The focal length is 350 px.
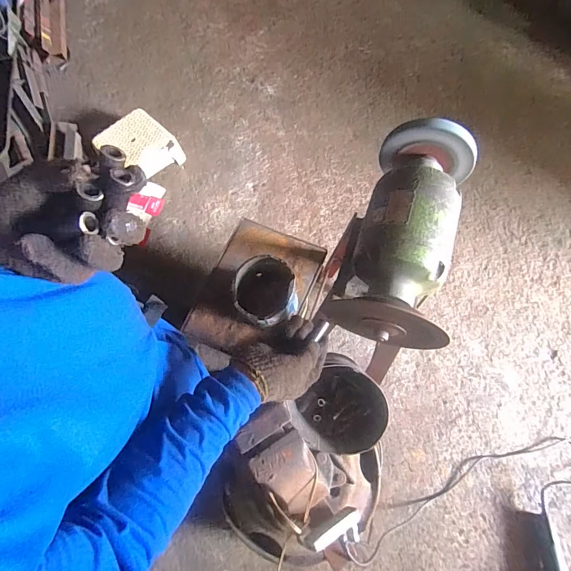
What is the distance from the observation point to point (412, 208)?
0.566 m

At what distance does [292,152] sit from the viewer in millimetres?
1770

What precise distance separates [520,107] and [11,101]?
103.26 inches

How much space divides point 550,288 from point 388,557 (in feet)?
4.109

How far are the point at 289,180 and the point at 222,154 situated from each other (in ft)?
1.223

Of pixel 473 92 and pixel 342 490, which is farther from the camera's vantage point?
pixel 473 92

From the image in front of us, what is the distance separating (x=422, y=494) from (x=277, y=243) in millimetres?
1027

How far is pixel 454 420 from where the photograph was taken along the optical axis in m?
1.346

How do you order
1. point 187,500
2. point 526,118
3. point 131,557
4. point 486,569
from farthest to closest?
1. point 526,118
2. point 486,569
3. point 187,500
4. point 131,557

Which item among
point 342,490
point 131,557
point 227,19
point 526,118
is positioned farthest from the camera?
point 227,19

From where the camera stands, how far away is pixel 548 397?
1.379 m

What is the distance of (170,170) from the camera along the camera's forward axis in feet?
5.654

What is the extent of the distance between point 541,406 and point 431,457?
0.484 meters

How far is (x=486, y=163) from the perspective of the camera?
1.720 meters

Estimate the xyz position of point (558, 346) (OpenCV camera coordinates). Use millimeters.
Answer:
(1123, 251, 1455)

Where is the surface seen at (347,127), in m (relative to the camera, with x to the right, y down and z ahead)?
(0.320, -0.812, 1.820)

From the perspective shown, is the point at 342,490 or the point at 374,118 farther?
the point at 374,118

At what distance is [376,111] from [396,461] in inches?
65.78

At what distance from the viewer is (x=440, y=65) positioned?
200.9 centimetres

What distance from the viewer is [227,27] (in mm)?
2130

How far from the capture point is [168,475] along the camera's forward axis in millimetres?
390

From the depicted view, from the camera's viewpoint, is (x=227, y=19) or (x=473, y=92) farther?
(x=227, y=19)

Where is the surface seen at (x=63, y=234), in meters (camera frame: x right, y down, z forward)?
(-0.189, -0.043, 0.301)
